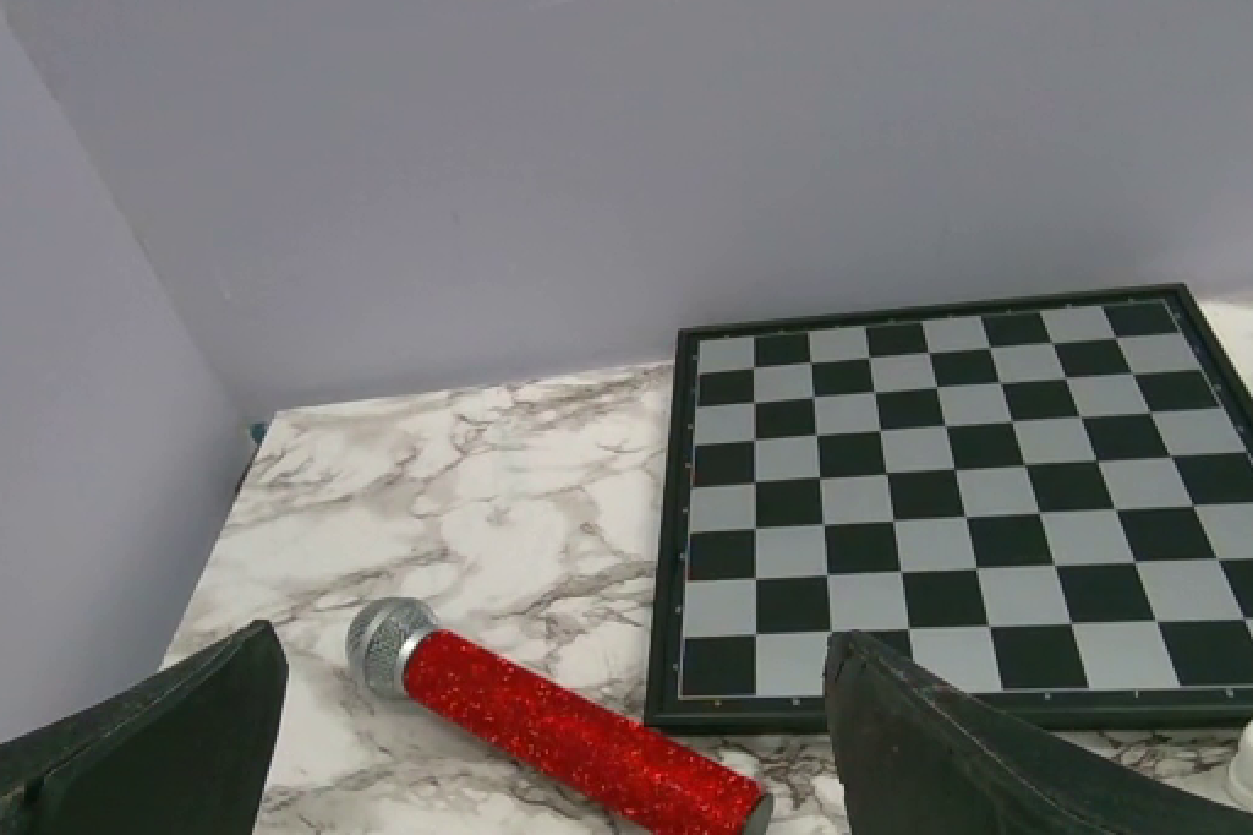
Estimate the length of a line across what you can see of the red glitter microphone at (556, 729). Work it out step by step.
Actual size ≈ 3.7 cm
Edges: (538, 767), (575, 693)
Size in the image = sqrt((575 - 538)^2 + (767 - 693)^2) = 83 px
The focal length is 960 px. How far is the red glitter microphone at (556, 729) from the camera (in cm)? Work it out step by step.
Depth = focal length * actual size / size in the image = 960 * 3.7 / 83 = 42.8 cm
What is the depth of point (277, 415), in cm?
72.0
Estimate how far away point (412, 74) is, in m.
0.553
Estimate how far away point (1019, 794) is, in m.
0.083
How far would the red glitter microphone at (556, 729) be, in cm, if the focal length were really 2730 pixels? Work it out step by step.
Depth = focal length * actual size / size in the image = 2730 * 3.7 / 83 = 121.7 cm
